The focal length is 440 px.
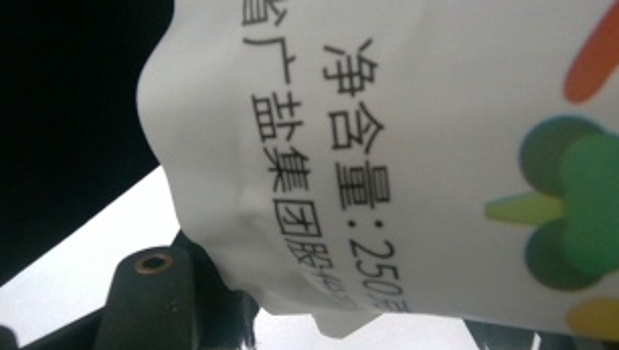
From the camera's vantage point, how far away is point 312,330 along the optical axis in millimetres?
240

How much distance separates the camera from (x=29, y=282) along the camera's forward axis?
1.180 ft

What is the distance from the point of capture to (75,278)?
0.35 m

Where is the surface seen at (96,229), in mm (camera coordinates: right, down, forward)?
(-197, 50, 406)

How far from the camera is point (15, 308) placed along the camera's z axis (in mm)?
334

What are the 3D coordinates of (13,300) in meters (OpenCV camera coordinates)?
(-0.230, 0.097, 0.343)

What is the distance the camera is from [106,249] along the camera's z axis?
37.2 cm

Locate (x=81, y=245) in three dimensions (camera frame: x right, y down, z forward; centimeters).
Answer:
(-20.0, 6.2, 38.7)

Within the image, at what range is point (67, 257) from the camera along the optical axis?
376 mm

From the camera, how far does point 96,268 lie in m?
0.35

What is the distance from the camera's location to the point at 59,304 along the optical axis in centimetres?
32.4

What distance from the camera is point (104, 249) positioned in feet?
1.22
